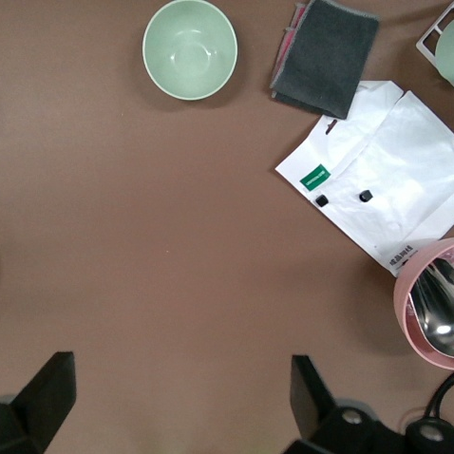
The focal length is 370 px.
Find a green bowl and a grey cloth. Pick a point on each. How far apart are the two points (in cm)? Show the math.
Green bowl: at (189, 47), depth ≈ 50.4 cm
Grey cloth: at (326, 58), depth ≈ 50.4 cm
Difference across the image ≈ 18.9 cm
Depth difference = 50.4 - 50.4 = 0.0 cm
Total distance = √(difference across the image² + depth difference²) = √(18.9² + 0.0²) = 18.9 cm
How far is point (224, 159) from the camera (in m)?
0.550
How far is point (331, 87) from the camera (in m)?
0.511
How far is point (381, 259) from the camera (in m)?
0.583
